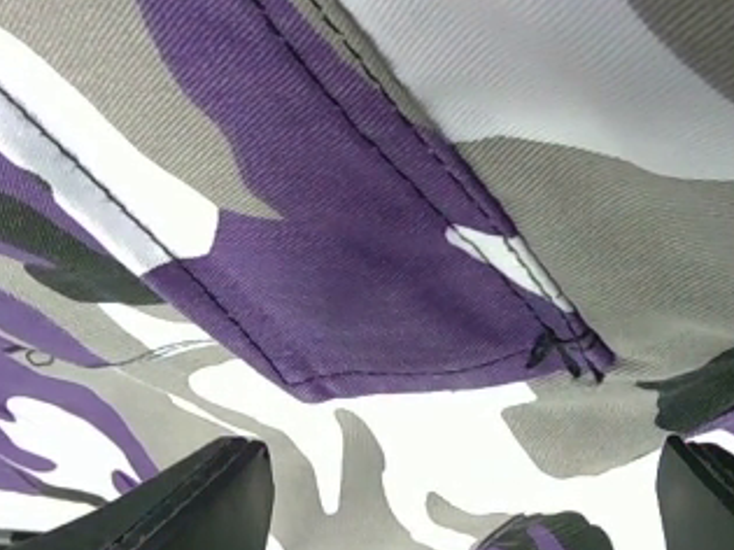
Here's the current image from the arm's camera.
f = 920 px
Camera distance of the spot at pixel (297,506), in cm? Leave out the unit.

22.8

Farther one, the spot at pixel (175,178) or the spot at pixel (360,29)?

spot at pixel (175,178)

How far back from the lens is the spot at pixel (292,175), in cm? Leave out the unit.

10.8

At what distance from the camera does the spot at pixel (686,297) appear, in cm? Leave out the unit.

10.2

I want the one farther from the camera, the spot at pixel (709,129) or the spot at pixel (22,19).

spot at pixel (22,19)

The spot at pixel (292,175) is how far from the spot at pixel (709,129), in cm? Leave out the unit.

4.9

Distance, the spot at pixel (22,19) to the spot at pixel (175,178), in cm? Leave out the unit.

2.4

